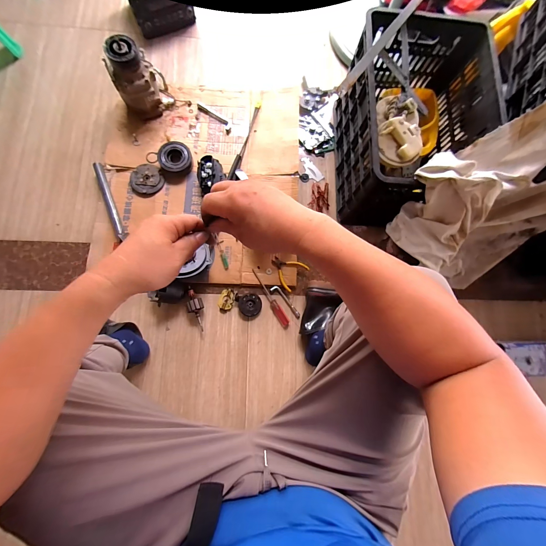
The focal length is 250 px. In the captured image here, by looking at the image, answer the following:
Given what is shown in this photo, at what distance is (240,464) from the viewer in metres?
0.35

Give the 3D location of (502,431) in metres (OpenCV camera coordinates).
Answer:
(0.178, 0.123, 0.195)

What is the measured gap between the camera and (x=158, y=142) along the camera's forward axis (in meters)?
0.86

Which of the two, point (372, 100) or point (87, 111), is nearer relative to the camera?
point (372, 100)

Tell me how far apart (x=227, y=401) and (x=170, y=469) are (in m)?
0.40

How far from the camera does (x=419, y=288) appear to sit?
0.25 m

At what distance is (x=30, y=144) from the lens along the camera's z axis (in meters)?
0.84

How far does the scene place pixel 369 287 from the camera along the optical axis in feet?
0.83

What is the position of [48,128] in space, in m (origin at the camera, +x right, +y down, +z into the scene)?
(-0.776, -0.500, 0.853)

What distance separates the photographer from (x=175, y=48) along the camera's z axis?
96.0cm

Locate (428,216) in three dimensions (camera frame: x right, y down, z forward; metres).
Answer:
(0.369, -0.135, 0.596)

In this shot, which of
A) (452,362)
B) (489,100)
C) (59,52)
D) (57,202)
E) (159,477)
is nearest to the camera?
(452,362)

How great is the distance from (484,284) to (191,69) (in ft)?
4.34

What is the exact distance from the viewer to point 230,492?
0.32 m

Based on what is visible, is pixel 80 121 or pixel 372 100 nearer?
pixel 372 100

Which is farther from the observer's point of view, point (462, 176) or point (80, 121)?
point (80, 121)

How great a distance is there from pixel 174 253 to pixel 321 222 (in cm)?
16.0

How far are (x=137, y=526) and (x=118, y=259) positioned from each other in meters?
0.32

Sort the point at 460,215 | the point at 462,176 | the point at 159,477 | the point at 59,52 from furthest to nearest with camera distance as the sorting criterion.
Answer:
the point at 59,52 > the point at 460,215 > the point at 462,176 > the point at 159,477

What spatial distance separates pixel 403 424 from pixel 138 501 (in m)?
0.35

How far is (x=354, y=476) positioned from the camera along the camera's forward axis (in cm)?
34.7

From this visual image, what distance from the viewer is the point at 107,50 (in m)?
0.71

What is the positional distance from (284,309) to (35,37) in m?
1.44
